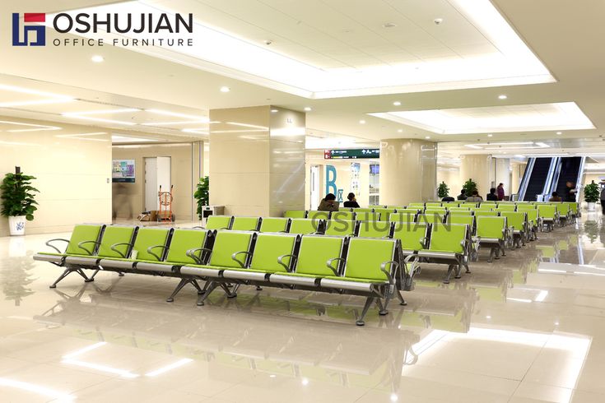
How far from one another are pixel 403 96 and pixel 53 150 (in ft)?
37.2

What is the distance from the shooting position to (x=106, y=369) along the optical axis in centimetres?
411

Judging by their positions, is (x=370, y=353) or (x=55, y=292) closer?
(x=370, y=353)

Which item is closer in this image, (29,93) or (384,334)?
(384,334)

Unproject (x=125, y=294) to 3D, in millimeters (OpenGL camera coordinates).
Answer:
(-2216, -1170, -6977)

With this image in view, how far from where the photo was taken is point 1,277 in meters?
8.29

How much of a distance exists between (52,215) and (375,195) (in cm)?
1977

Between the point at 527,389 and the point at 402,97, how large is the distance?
8521mm

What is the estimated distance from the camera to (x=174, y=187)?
76.9ft

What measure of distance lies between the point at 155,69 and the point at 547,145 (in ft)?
69.4

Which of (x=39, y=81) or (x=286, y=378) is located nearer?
(x=286, y=378)

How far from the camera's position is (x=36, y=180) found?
16.7 m

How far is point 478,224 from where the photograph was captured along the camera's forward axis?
10.2 m

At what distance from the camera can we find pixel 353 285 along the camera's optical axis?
545 cm

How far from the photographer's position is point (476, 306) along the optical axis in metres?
6.38

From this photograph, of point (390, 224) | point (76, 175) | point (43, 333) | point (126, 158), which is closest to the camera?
point (43, 333)

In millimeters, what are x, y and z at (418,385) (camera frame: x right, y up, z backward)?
(800, -1268, -3840)

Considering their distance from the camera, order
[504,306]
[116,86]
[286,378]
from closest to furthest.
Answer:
[286,378]
[504,306]
[116,86]

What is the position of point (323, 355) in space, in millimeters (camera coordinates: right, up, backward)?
(173, -1247, -4504)

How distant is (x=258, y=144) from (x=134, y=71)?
396cm

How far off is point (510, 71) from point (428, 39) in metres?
2.28

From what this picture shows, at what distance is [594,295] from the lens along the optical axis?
7008 mm

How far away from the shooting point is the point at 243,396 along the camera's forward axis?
362 centimetres
